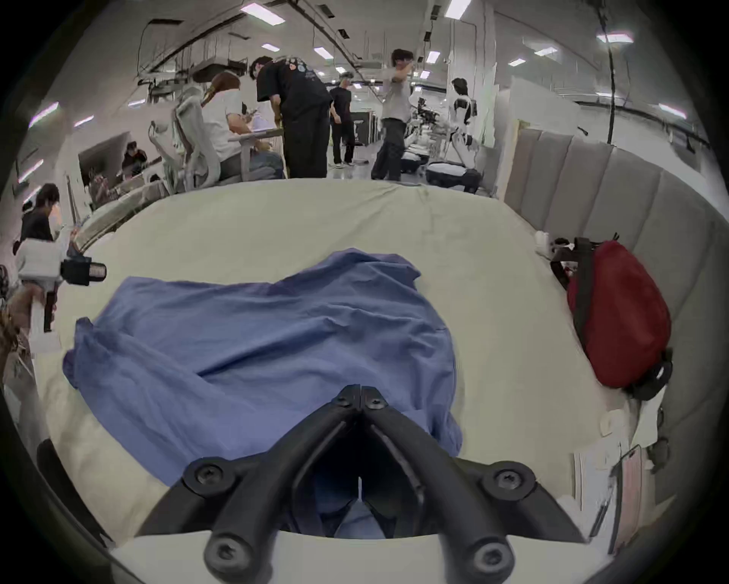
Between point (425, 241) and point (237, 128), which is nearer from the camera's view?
point (425, 241)

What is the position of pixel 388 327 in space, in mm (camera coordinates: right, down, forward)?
(27, 40, 239)

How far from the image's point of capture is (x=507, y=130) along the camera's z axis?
1786 millimetres

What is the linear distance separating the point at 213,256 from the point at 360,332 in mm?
352

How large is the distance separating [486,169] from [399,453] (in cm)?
366.1

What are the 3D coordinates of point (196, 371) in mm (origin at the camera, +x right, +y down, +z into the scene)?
(-189, 88, 184)

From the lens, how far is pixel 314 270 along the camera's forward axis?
0.290 metres

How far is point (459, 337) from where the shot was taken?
0.250 m

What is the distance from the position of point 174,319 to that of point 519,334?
19.76 inches

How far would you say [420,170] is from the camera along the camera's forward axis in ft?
10.183

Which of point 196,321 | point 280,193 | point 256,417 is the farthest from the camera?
point 280,193

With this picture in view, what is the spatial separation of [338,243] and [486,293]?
0.915ft

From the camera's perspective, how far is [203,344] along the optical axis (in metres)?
0.214

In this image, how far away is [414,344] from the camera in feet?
0.732

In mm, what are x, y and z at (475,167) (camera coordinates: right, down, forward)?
(1430, -1613, 2267)

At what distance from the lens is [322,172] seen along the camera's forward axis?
1368mm

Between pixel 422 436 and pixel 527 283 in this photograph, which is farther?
pixel 527 283

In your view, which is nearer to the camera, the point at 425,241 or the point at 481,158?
the point at 425,241

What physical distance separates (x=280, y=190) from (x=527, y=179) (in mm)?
900

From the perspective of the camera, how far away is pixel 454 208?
23.65 inches

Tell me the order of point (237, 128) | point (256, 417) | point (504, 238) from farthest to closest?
point (237, 128) > point (504, 238) > point (256, 417)

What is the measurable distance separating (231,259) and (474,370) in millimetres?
435

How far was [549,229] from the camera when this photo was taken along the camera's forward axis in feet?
1.548
